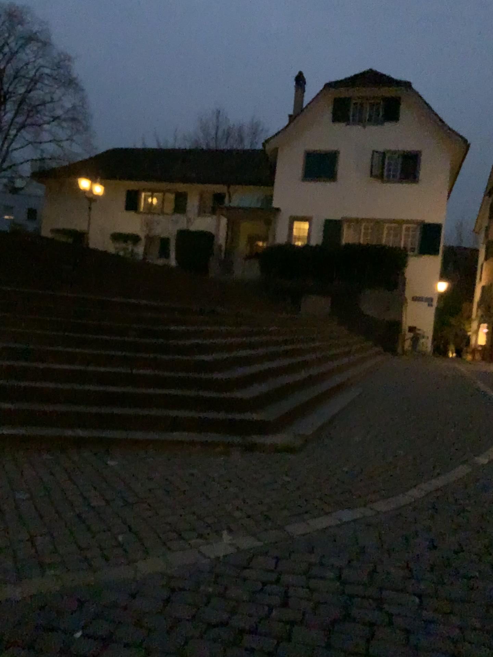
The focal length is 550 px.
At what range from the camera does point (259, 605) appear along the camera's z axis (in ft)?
8.19

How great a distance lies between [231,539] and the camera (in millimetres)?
3178

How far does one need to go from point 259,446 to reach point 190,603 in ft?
8.34

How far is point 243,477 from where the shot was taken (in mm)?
4219

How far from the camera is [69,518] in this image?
3246 mm

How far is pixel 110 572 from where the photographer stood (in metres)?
2.70

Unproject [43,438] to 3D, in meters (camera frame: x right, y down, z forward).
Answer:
(-1.69, 0.98, 4.58)

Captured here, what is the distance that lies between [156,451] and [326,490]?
1455mm

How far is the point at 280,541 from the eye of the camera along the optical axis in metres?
3.19

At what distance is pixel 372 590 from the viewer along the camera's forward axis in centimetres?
269

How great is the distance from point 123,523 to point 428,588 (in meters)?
1.73

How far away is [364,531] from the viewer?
3.43 meters

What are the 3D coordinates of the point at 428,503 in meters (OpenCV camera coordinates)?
(1.37, 1.35, 4.09)

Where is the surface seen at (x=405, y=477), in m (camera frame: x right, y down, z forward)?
(1.35, 1.31, 4.61)

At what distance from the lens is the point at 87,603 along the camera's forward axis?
95.2 inches
